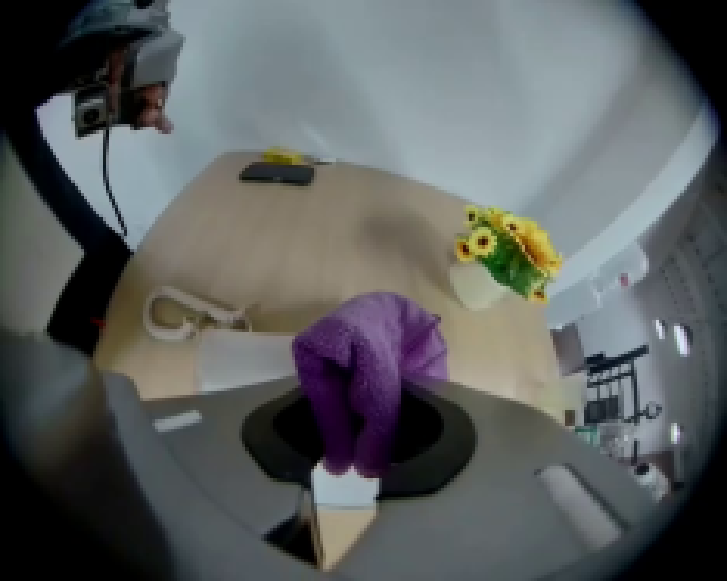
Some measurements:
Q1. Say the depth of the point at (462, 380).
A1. 22.6cm.

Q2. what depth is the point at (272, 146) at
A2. 39.2cm.

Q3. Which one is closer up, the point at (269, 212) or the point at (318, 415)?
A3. The point at (318, 415).

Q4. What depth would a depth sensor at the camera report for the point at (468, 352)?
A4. 25.3cm.

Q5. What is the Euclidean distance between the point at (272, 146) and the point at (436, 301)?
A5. 60.8cm.

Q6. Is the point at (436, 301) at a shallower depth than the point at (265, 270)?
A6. No.

